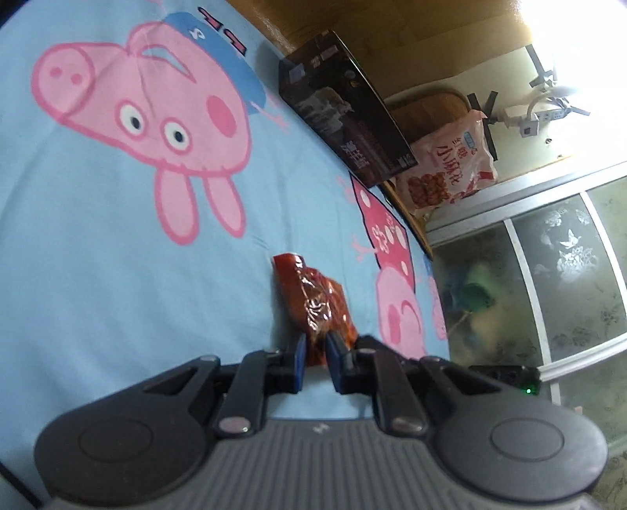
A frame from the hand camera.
**Question:** in the picture how much farther away the white power strip at (548, 115) is than the crinkly dark-red snack packet at (313, 298)
Roughly is fine.
**Answer:** 241 mm.

**Question:** Give the depth of the black cardboard box at (345, 113) relative to the camera. Roughly is fine.
**Answer:** 291 mm.

**Question:** Estimate the true distance between the crinkly dark-red snack packet at (313, 298) and the white power strip at (548, 115). Roughly is fine.
**Answer:** 640 mm.

**Question:** What's the range from the camera to the spot at pixel (570, 255)? Roughly is fine.
**Answer:** 550 mm.

**Question:** Compare the blue pig-print bed sheet at (117, 282) with the spot at pixel (412, 245): which one is closer to the camera?
**Answer:** The blue pig-print bed sheet at (117, 282).

